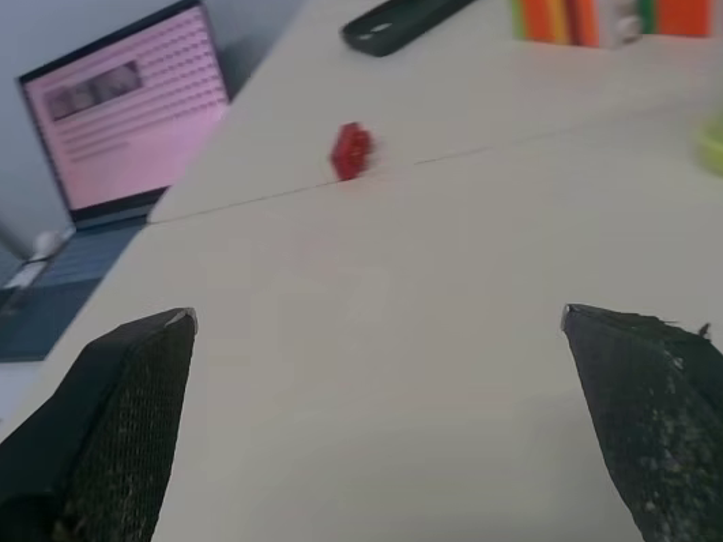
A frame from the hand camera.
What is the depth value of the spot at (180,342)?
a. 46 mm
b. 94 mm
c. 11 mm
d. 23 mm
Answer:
b. 94 mm
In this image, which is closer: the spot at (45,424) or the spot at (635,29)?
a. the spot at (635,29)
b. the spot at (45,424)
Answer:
b. the spot at (45,424)
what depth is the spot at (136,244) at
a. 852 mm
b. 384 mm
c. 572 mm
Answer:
b. 384 mm
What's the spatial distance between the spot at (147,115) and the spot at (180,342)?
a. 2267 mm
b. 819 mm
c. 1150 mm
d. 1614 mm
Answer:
b. 819 mm
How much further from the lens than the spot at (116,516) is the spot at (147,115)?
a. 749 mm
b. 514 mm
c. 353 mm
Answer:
a. 749 mm
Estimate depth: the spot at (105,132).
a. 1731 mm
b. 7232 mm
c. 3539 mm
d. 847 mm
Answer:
d. 847 mm
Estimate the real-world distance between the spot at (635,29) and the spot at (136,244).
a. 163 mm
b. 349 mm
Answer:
b. 349 mm
